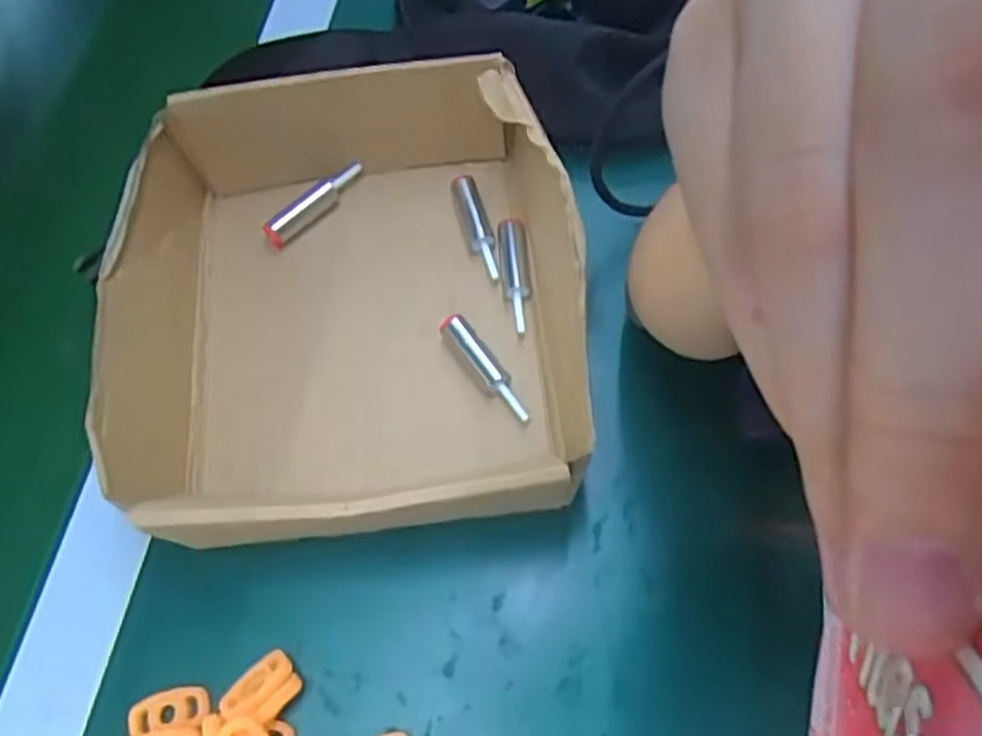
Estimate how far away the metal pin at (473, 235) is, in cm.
42.3
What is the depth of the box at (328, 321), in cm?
37.4
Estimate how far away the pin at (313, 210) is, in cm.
43.6
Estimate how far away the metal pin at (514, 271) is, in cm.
41.5
